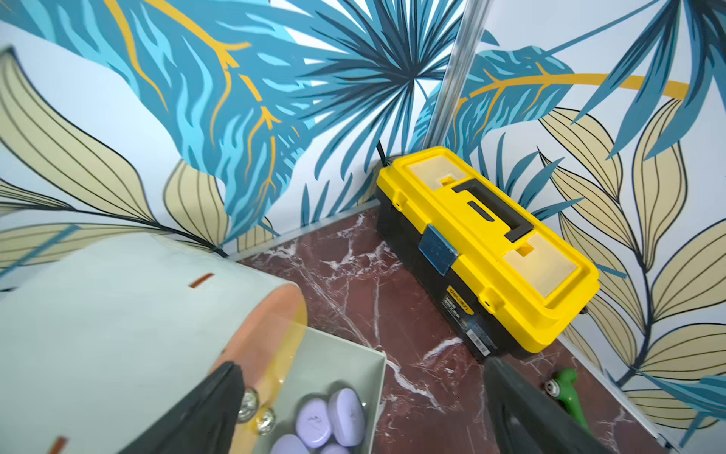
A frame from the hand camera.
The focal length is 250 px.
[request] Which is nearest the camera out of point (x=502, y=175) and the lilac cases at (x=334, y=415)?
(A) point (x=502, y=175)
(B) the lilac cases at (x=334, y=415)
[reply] B
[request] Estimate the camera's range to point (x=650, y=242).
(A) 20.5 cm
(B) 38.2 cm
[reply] B
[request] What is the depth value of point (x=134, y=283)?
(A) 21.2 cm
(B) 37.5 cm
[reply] A
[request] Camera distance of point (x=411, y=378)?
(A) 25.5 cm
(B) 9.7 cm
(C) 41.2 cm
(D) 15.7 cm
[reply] C
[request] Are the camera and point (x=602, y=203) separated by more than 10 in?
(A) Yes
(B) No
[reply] A
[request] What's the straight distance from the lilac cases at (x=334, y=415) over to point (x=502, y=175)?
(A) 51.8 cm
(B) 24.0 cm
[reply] A
